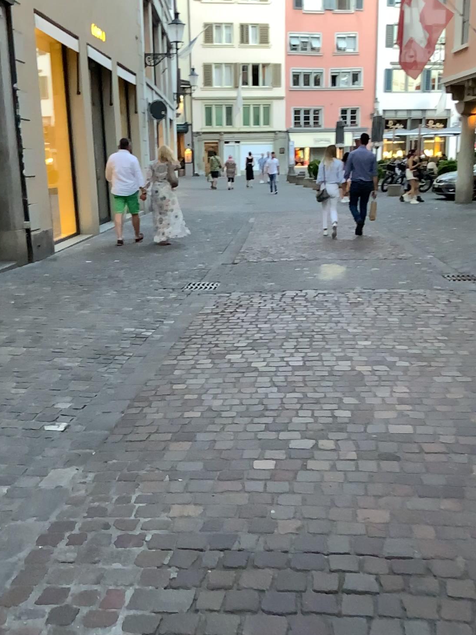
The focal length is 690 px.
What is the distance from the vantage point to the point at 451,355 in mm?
4556

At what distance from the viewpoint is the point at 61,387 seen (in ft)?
13.6

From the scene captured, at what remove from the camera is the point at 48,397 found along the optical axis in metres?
3.98

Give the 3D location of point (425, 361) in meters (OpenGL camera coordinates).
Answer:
(1.20, -0.28, -4.43)

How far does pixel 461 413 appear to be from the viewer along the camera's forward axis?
3541 mm

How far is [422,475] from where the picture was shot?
9.39 ft

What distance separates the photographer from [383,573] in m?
2.19

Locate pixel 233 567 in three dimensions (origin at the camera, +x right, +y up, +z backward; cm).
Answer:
(-1, -81, -225)

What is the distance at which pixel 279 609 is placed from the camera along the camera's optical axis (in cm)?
203

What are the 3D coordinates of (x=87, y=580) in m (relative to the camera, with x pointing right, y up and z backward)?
(-0.48, -0.84, -2.22)

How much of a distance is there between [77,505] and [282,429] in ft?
3.62

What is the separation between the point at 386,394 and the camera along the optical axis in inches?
152

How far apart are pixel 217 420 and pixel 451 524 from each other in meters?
1.42

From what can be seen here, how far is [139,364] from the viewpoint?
4.56 meters

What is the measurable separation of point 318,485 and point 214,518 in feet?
1.56
